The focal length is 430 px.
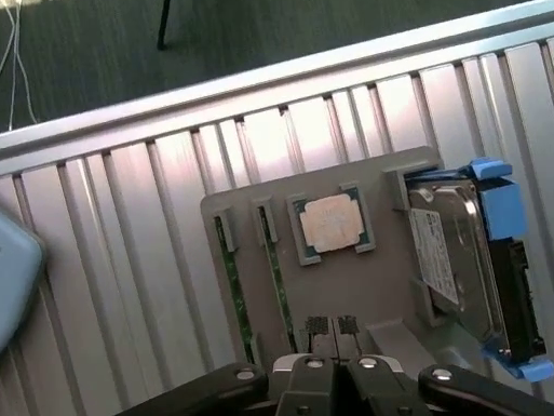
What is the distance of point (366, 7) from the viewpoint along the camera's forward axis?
1163mm

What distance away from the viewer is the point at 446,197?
0.800 ft

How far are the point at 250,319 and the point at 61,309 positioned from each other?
0.538ft

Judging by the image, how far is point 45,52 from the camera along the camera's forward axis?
1.217 metres

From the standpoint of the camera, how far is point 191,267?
373 millimetres

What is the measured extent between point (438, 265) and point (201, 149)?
0.217 m

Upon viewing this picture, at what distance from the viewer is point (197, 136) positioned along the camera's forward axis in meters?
0.376

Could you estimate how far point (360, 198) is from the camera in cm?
34.8

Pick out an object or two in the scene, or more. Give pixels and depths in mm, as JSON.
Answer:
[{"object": "chip", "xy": [277, 283], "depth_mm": 341}]

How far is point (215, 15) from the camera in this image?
1.185m

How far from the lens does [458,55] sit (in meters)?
0.359

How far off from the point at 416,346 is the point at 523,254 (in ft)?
0.392

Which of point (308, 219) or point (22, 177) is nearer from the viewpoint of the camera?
point (308, 219)

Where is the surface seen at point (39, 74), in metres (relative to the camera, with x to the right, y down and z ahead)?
(-0.666, -0.377, 1.218)

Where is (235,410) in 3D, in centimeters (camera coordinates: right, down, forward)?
(-0.9, 4.5, 9.6)

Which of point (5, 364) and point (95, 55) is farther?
point (95, 55)

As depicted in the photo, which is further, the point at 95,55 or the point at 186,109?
the point at 95,55

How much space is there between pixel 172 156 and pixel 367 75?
18.4 cm
